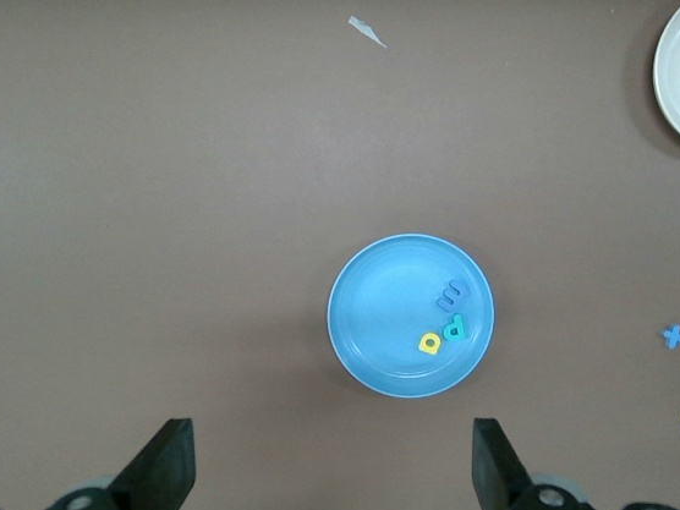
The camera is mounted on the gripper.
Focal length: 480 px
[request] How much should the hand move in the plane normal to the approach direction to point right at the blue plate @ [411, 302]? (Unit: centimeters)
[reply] Go 6.7 centimeters right and 3.8 centimeters down.
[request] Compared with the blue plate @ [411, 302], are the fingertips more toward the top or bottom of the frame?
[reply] The fingertips are nearer the bottom of the frame than the blue plate @ [411, 302].
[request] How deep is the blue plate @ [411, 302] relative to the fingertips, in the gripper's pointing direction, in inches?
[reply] About 16.2 inches, forward only.
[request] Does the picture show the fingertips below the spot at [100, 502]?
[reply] No.
